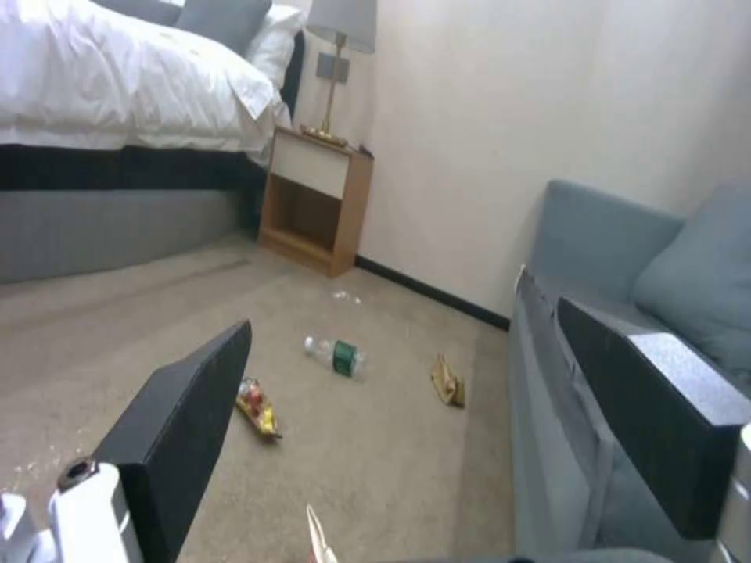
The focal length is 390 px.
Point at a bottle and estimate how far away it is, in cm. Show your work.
Pixel: (337, 354)
Opposite edges: (305, 339), (362, 367)
Size in the image = sqrt((362 - 305)^2 + (367 - 339)^2) = 64 px
Physical size: about 17.4 cm
Depth = focal length * physical size / size in the image = 390 * 17.4 / 64 = 106.0 cm
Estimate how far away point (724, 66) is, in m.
1.500
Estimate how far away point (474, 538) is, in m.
0.717
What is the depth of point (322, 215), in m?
2.026
